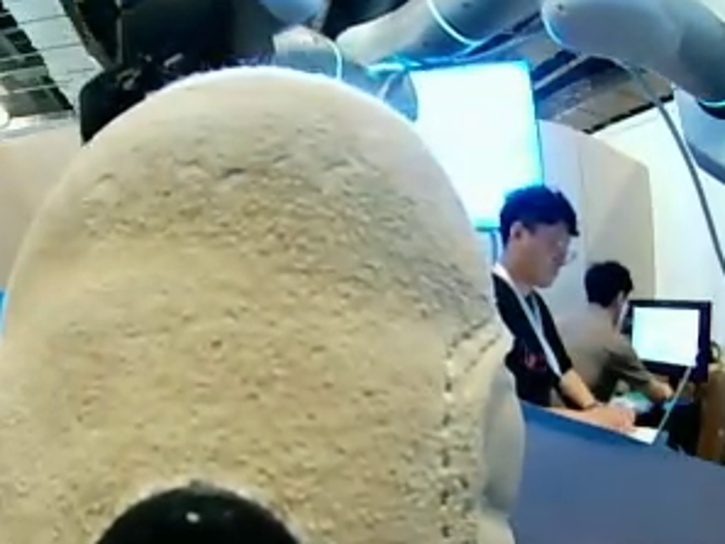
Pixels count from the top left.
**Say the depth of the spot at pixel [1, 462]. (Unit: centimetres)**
4 centimetres

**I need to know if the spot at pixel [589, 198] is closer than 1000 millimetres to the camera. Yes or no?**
no

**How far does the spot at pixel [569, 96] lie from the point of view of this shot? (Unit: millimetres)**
3888 millimetres

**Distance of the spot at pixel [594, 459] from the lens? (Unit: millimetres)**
344 millimetres

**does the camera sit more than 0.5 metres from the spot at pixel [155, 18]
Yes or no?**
no

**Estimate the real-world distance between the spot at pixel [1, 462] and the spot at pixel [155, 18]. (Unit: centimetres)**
26 centimetres

